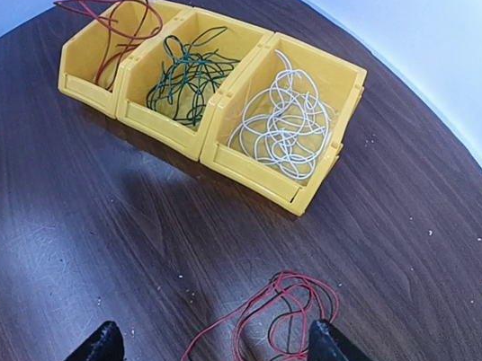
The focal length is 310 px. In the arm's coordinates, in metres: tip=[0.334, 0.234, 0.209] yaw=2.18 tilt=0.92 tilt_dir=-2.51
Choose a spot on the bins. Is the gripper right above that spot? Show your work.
Bins: at (260, 174)
Going straight down, the gripper lands at: (222, 334)
Error right in the picture ≈ 0.041 m
Error up in the picture ≈ 0.148 m
Picture right, in the arm's axes = (cos(yaw), sin(yaw)) = (cos(2.18), sin(2.18)) = (-0.572, 0.820)
Picture up, in the arm's axes = (-sin(yaw), cos(yaw)) = (-0.820, -0.572)
Move = error right × picture right + error up × picture up = 0.041 × (-0.572, 0.820) + 0.148 × (-0.820, -0.572) = (-0.145, -0.051) m
Goal = tip + move = (0.334, 0.234) + (-0.145, -0.051) = (0.189, 0.183) m
Distance to move = √((-0.145)² + (-0.051)²) = 0.154 m
Lined up (within 0.02 m)? 0.154 ≥ 0.02, so no
